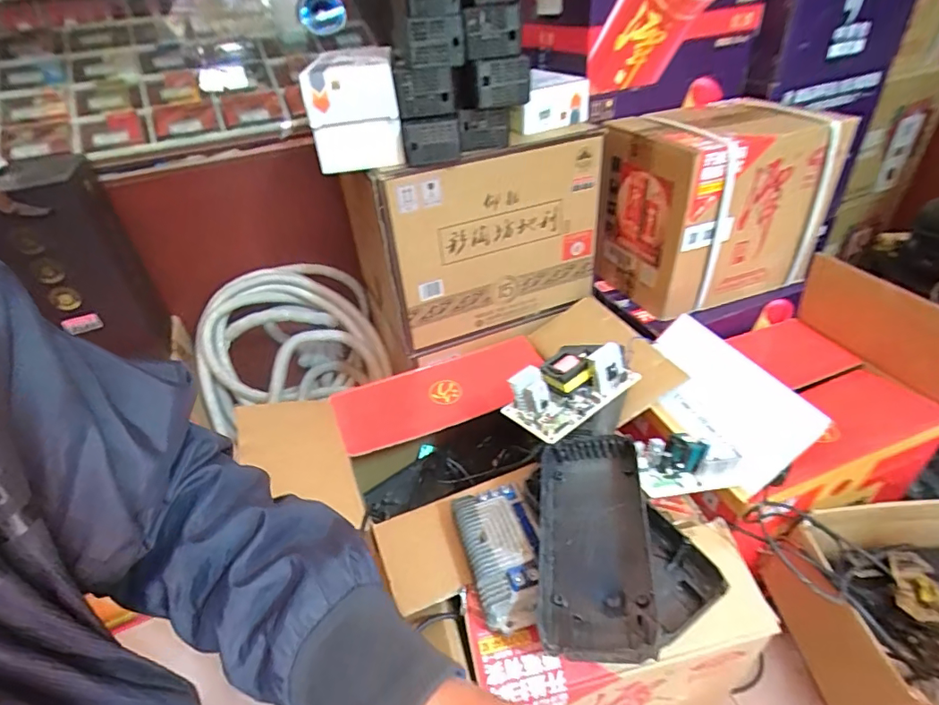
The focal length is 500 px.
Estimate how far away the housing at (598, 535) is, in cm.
50.8
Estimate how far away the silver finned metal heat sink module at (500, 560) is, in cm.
54.9
